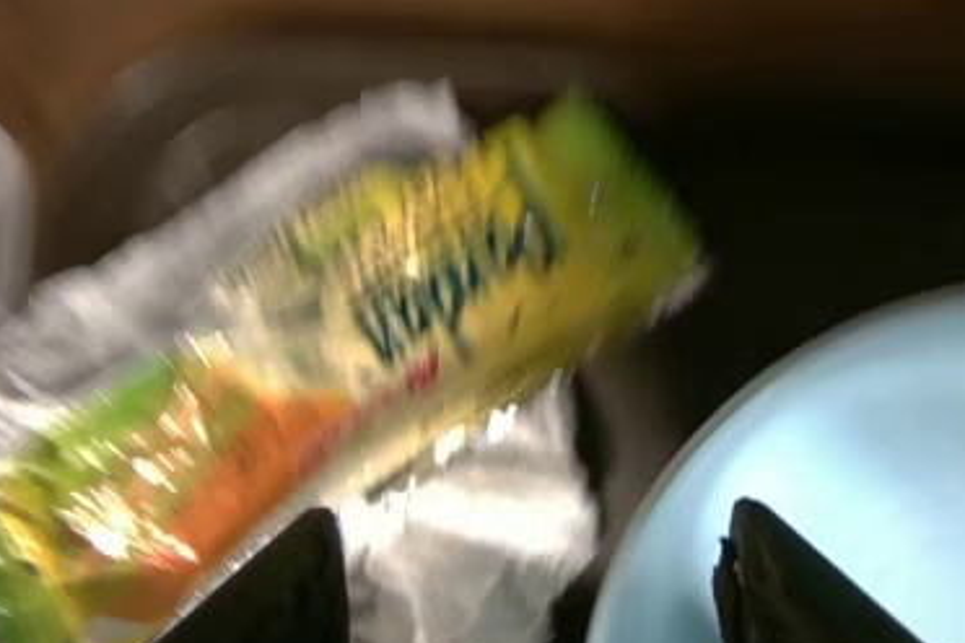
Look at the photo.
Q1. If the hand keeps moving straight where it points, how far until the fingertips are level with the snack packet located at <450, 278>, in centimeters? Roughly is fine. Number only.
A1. 6

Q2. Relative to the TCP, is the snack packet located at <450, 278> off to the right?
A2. no

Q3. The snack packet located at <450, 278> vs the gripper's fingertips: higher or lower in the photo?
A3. higher

